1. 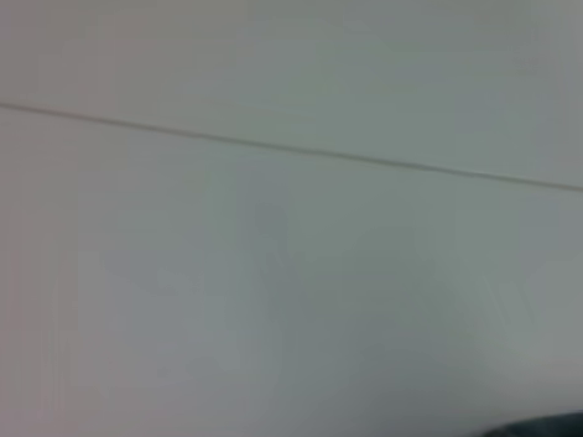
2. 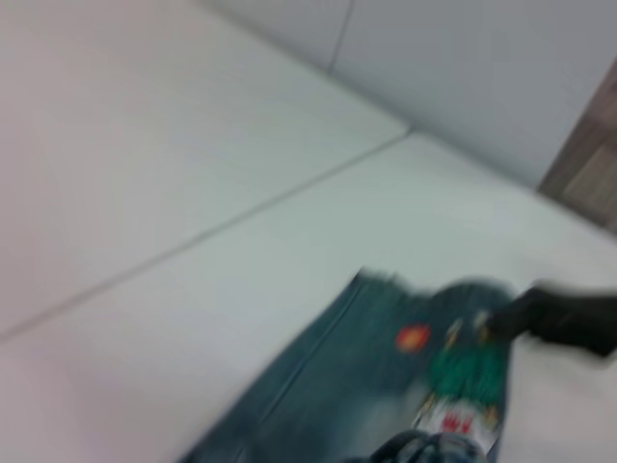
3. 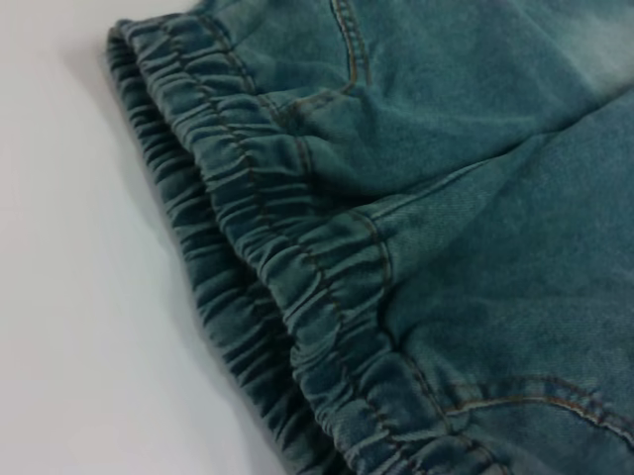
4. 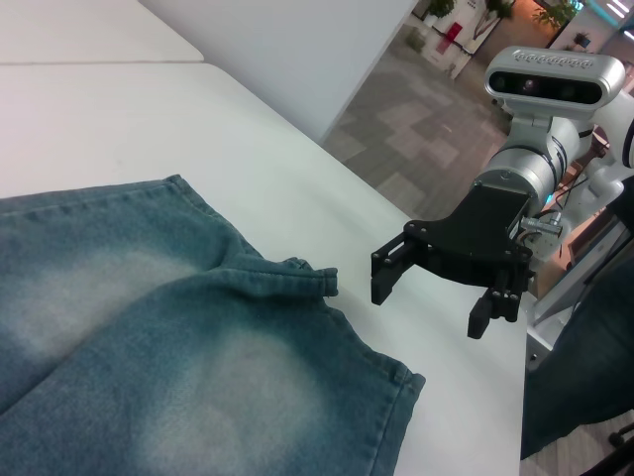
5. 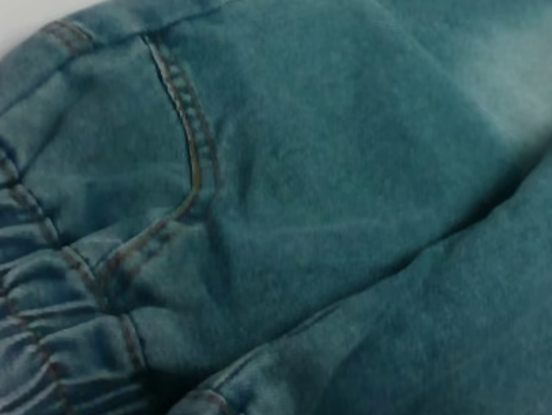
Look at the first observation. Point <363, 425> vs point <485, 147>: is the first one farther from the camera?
nope

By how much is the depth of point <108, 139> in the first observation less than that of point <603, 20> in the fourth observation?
534.9 centimetres

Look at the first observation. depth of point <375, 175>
35.4 centimetres

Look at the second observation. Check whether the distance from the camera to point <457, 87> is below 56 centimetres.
nope

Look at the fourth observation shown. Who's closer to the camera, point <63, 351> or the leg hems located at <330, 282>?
point <63, 351>

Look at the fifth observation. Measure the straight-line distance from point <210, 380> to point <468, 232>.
11.3 centimetres

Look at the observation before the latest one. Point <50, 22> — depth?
64.8 centimetres

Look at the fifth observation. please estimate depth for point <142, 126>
26.9 centimetres

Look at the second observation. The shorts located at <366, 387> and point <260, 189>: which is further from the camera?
point <260, 189>

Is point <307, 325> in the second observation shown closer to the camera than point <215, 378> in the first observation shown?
nope

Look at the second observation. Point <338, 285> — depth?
50.9 centimetres

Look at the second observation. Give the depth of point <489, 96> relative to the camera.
83.6 centimetres

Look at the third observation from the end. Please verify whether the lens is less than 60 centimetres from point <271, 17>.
yep

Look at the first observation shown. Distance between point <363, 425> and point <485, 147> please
19.5 centimetres

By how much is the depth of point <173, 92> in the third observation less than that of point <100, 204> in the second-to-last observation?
22.5 centimetres

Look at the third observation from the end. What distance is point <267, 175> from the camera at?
20.7 centimetres

